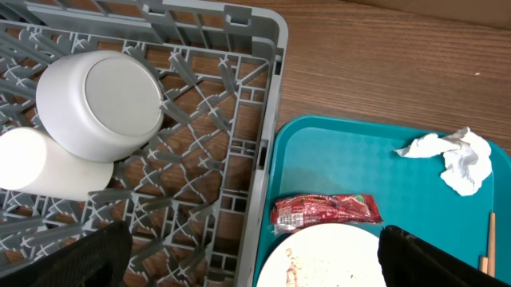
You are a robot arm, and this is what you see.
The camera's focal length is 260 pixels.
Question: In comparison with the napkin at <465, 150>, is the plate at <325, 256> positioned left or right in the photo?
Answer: left

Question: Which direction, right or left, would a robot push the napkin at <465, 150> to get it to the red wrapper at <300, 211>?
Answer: left

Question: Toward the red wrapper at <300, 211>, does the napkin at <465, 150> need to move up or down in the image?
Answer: down

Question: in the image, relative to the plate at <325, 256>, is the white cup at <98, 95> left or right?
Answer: left

